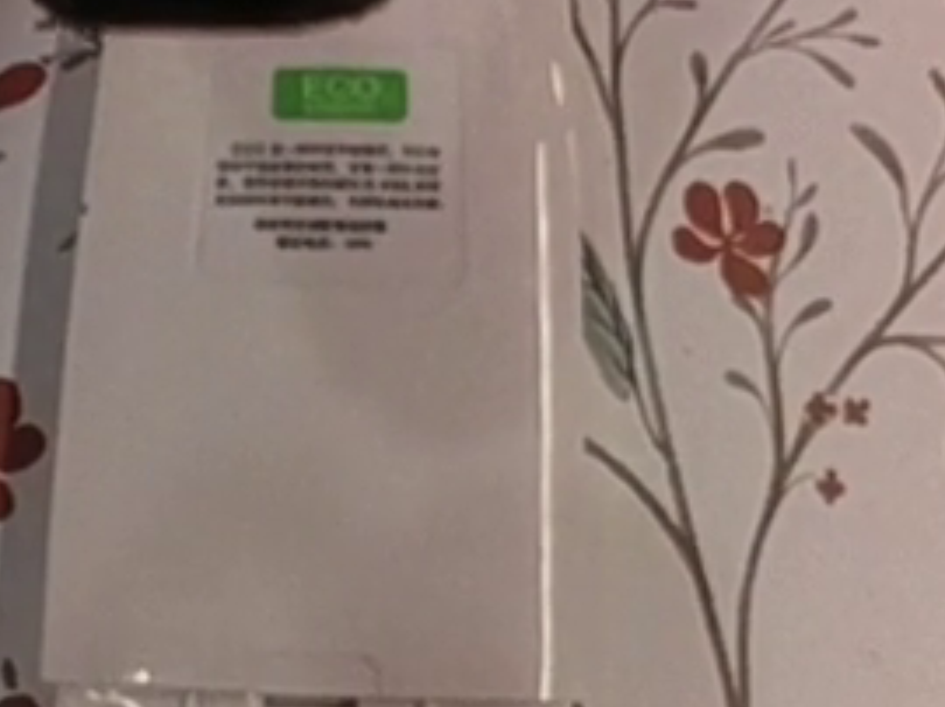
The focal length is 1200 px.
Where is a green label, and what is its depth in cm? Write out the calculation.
Location: (313, 96)
Edges: (274, 94), (407, 94)
Size in pixels = 407 - 274 = 133 px
Physical size ≈ 1.5 cm
Depth = focal length * physical size / size in pixels = 1200 * 1.5 / 133 = 13.5 cm
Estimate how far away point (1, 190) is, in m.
0.14
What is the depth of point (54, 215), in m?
0.14
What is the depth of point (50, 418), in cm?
13.6
